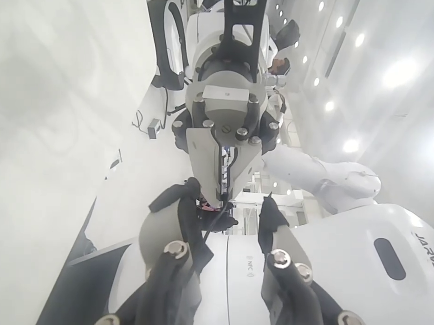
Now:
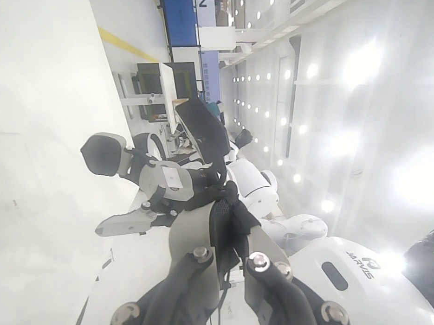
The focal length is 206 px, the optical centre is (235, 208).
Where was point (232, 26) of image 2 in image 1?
out of view
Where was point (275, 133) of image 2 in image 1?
[322, 38]
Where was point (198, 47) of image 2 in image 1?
out of view
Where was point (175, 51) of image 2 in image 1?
out of view
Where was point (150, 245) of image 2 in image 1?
[157, 152]
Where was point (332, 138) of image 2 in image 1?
[392, 61]
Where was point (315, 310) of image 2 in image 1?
on the gripper
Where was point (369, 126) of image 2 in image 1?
out of view
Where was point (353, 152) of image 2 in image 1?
[409, 86]
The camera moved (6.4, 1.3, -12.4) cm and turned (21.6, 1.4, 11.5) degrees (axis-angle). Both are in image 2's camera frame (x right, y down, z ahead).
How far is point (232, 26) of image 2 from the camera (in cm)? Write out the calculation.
In image 1: out of view, so can't triangulate
Depth ≈ 553.5 cm
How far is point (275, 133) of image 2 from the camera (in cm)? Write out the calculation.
In image 1: (322, 38)
Lens distortion: small
Without the rotation = (322, 38) rotated by (-21.6, -1.4, -11.5) degrees = (278, 132)
Shift in x = 278 - 275 = 3 px, too small to triangulate
Depth ≈ 662.8 cm
